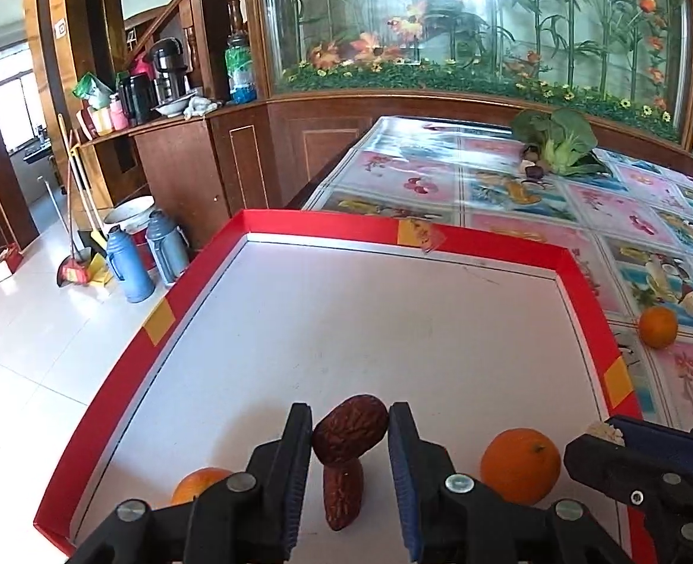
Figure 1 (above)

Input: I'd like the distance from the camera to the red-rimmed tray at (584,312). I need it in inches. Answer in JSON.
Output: {"estimate_in": 7.8}
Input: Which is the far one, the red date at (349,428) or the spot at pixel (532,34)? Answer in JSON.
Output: {"estimate": "spot at pixel (532,34)"}
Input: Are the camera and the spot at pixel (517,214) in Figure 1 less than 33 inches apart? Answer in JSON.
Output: {"estimate": true}
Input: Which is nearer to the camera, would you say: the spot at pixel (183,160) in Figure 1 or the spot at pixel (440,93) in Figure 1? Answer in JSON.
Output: {"estimate": "spot at pixel (440,93) in Figure 1"}
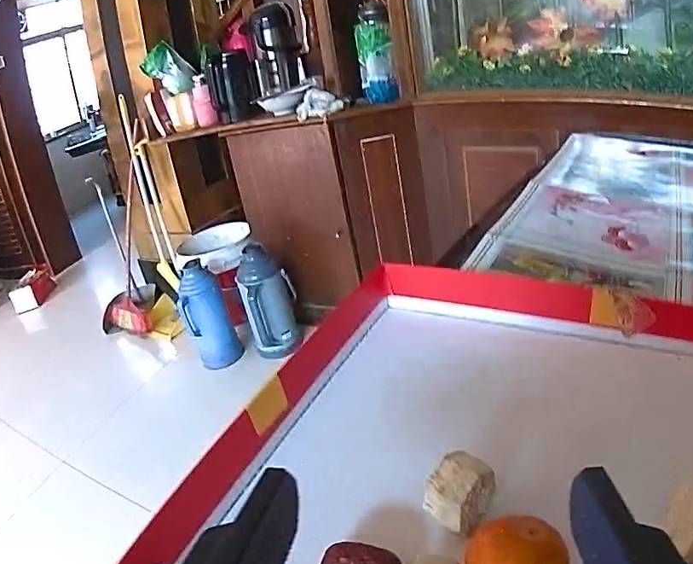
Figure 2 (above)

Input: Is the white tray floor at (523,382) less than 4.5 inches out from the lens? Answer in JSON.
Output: {"estimate": false}
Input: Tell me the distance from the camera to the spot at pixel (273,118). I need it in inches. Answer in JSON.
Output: {"estimate_in": 56.6}
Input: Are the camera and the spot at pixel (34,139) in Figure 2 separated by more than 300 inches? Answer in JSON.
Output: {"estimate": false}
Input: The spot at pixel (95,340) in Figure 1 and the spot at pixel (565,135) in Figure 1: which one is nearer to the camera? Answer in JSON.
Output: {"estimate": "spot at pixel (565,135) in Figure 1"}
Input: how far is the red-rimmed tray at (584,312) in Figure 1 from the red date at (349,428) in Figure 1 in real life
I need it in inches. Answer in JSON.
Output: {"estimate_in": 7.0}
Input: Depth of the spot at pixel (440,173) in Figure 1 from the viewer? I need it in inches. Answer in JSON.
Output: {"estimate_in": 16.7}
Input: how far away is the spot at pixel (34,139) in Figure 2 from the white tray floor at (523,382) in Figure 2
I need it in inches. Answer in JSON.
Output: {"estimate_in": 137.1}
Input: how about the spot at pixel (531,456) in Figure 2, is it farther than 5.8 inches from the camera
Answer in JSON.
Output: {"estimate": true}
